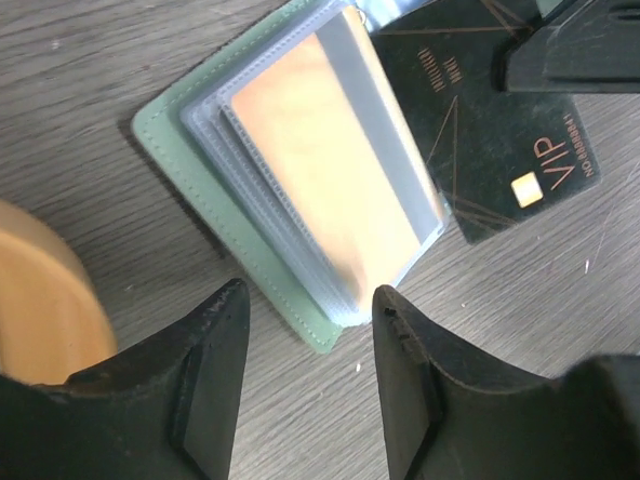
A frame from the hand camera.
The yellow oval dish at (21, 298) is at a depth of 0.12 m.
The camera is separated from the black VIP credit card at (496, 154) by 0.16 m.
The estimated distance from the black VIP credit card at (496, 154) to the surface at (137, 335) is 0.13 m.
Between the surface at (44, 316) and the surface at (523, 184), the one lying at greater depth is the surface at (523, 184).
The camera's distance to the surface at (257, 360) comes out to 0.17 m.
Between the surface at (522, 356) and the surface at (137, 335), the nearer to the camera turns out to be the surface at (137, 335).
